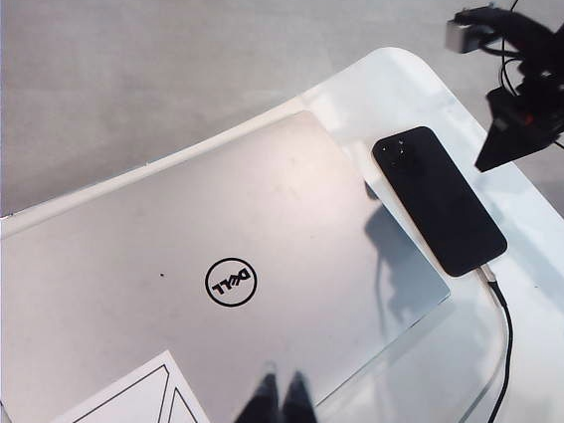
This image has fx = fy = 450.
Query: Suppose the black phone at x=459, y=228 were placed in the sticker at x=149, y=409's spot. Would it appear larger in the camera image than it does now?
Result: yes
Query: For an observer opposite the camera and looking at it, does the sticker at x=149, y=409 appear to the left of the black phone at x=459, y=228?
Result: no
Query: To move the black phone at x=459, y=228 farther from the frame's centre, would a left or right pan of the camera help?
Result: left
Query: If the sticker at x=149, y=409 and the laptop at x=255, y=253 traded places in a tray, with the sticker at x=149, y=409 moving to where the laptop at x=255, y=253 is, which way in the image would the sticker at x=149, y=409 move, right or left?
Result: right
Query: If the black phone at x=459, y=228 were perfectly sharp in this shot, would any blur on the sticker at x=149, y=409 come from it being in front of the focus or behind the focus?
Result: in front of the focus
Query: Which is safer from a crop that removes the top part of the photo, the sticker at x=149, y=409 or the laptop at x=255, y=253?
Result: the sticker
